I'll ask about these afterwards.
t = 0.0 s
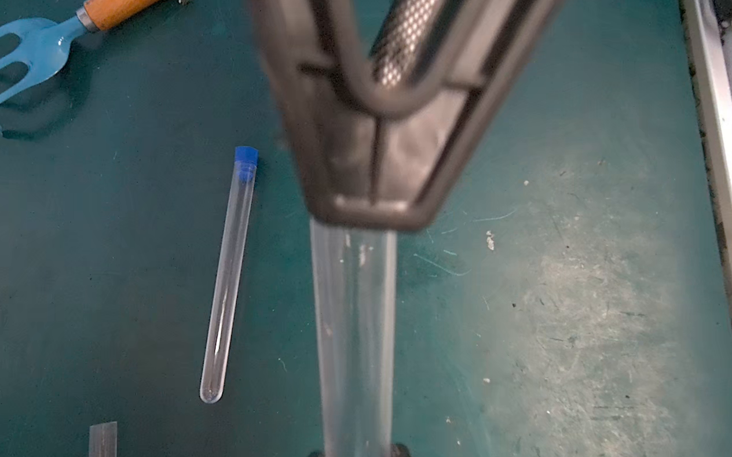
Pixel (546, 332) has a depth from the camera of 9.0in.
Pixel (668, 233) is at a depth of 9.2in.
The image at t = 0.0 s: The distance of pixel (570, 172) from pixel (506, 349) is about 4.3in.
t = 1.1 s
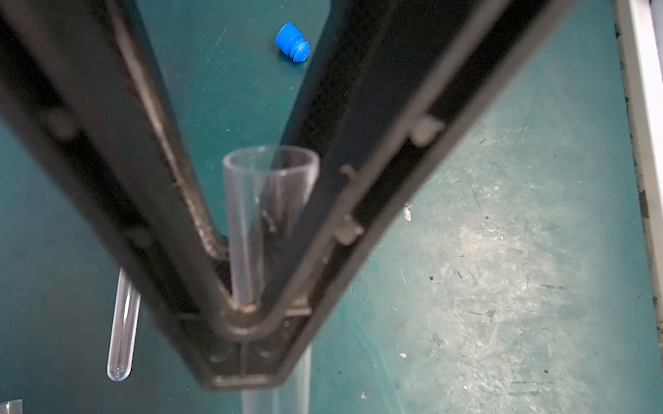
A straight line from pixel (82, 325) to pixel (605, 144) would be 13.0in long.
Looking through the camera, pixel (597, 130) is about 9.8in away.
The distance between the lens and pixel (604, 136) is 9.8in.
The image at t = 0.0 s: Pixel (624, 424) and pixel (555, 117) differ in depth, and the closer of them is pixel (624, 424).
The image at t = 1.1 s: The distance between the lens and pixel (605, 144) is 9.7in.
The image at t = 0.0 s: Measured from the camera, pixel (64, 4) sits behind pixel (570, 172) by 3.4in.
